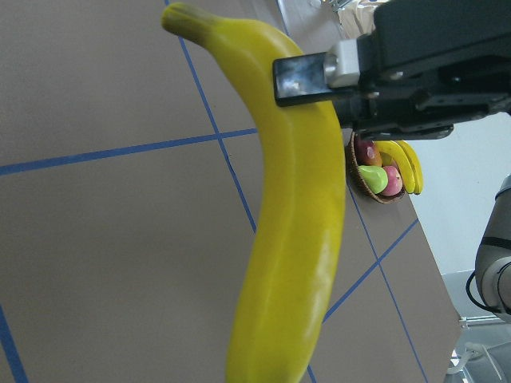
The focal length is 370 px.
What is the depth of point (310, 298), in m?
0.167
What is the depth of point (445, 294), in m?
1.243
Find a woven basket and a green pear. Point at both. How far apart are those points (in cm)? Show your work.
Woven basket: pixel (352, 165), depth: about 96.1 cm
Green pear: pixel (375, 175), depth: about 96.7 cm
Gap across the image: about 6.7 cm
Depth gap = 96.7 - 96.1 = 0.6 cm
Straight-line distance = sqrt(gap across the image^2 + depth gap^2) = sqrt(6.7^2 + 0.6^2) = 6.7 cm
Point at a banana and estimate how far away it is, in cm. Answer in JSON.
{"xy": [283, 303], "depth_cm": 16.7}
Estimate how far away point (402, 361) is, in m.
0.901
